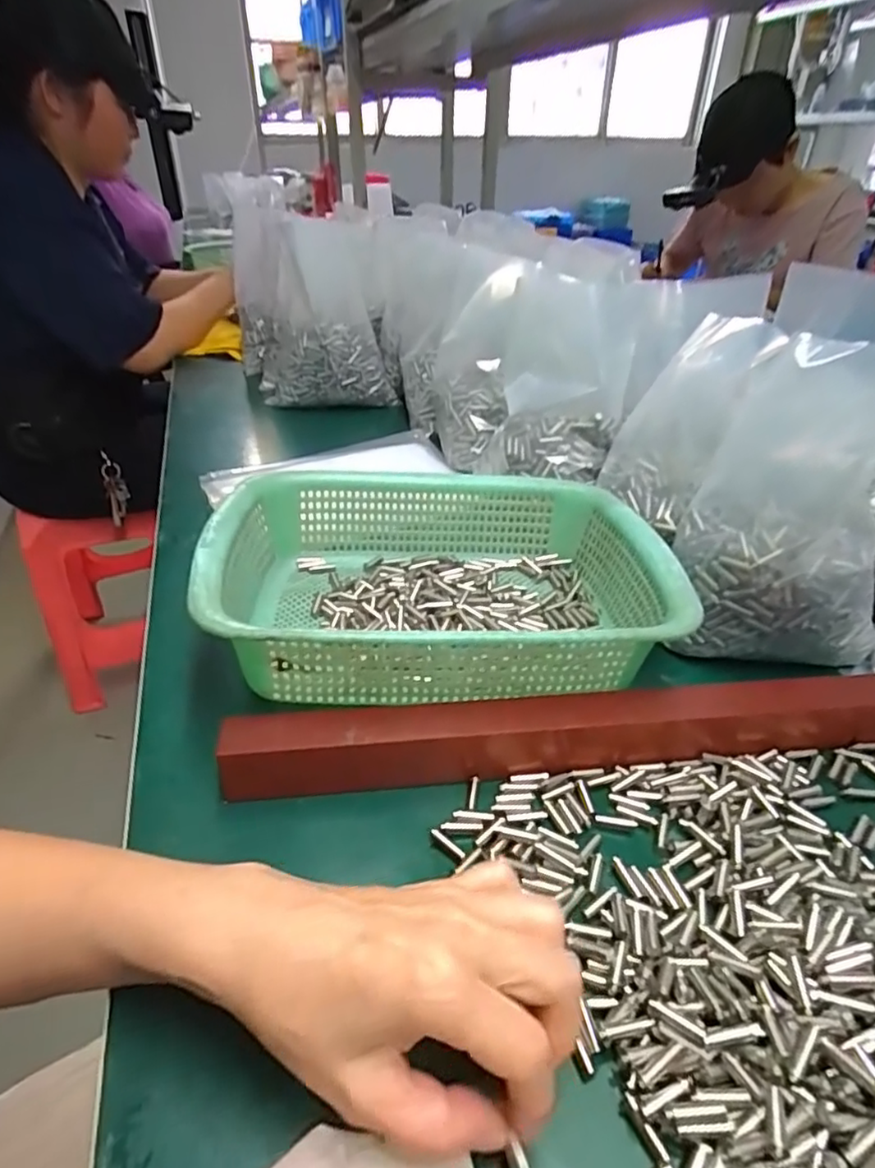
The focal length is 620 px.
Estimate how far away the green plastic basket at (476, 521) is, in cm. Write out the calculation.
Opposite edges: (187, 592), (697, 592)
Actual span ≈ 35.8 cm
Span in the image = 697 - 187 = 510 px
Distance from the camera = focal length × actual span / span in the image = 620 × 35.8 / 510 = 43.5 cm
